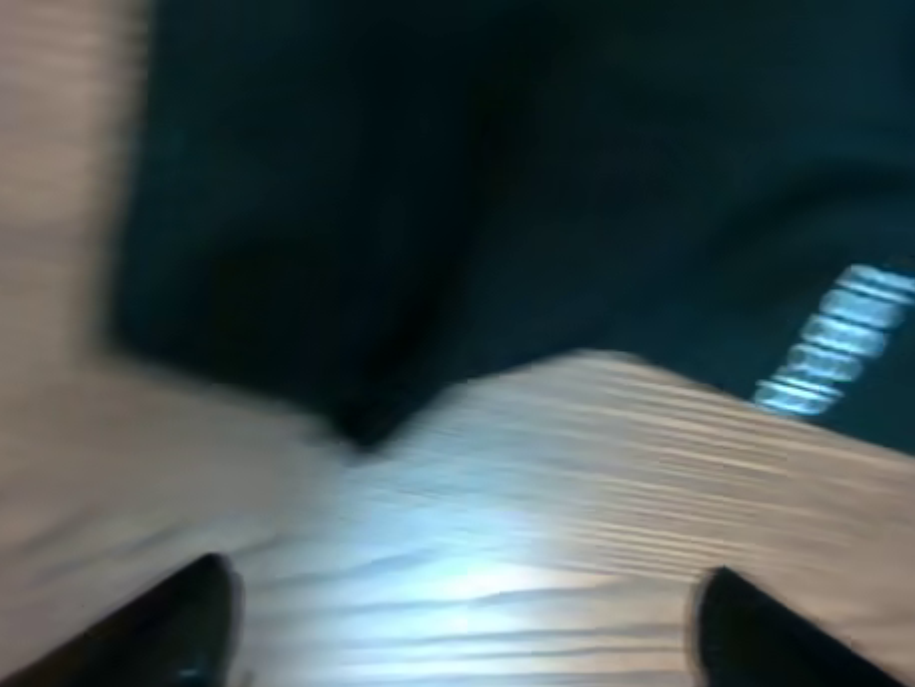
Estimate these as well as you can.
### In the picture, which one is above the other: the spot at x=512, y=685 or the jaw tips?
The jaw tips.

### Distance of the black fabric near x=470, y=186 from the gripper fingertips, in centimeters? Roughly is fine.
Approximately 12 cm.

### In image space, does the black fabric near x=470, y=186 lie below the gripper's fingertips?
No.

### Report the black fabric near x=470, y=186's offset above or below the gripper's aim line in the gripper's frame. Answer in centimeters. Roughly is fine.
Up 4 cm.

